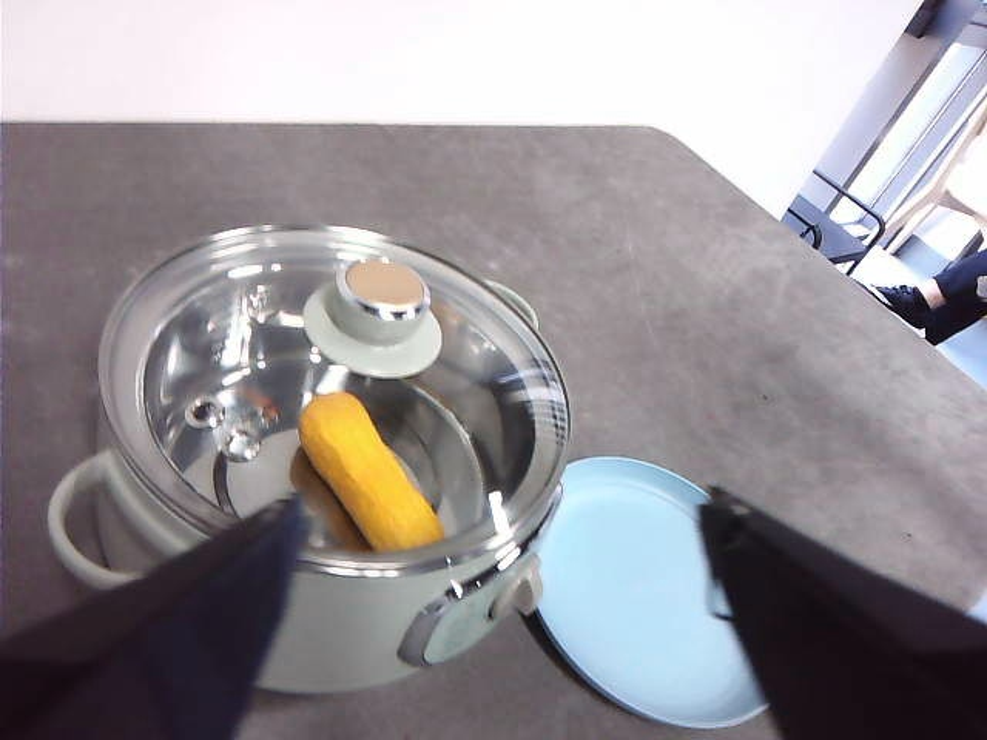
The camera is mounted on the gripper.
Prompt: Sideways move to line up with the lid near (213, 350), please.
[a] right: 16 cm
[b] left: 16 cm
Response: [b]

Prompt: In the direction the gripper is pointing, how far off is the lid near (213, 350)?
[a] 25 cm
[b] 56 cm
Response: [a]

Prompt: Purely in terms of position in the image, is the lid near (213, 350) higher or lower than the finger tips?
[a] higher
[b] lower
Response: [a]

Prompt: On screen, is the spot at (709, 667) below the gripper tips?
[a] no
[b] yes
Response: [b]

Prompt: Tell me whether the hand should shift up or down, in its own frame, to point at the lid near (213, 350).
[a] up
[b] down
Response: [b]

